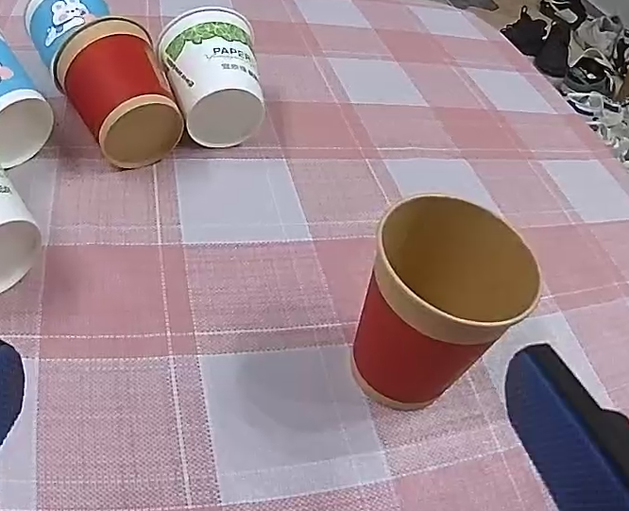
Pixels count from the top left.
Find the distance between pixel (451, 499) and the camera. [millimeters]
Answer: approximately 247 mm
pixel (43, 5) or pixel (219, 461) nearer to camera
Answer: pixel (219, 461)
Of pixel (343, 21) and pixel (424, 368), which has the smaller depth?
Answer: pixel (424, 368)
